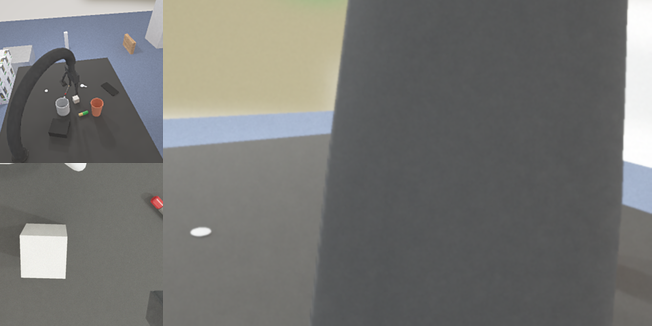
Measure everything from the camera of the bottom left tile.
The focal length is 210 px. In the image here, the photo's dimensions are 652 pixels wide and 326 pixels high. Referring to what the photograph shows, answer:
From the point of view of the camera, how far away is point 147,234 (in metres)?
0.225

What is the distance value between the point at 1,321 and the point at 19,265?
0.078 metres

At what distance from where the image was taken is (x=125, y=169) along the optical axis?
7.89 inches

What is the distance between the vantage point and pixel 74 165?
0.421 feet

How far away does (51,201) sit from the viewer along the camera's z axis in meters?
0.203

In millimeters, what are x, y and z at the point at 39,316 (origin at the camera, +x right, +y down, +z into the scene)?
(-50, 85, 247)

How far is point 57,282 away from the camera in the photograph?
23.4cm

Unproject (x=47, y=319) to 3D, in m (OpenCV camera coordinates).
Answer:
(-0.040, 0.089, 0.250)

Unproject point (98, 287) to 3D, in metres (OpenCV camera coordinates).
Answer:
(0.019, 0.048, 0.241)

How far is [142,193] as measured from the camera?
0.210m

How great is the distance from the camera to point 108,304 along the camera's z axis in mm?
250

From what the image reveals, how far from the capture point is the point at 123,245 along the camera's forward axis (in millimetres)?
227

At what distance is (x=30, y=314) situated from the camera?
0.804 feet
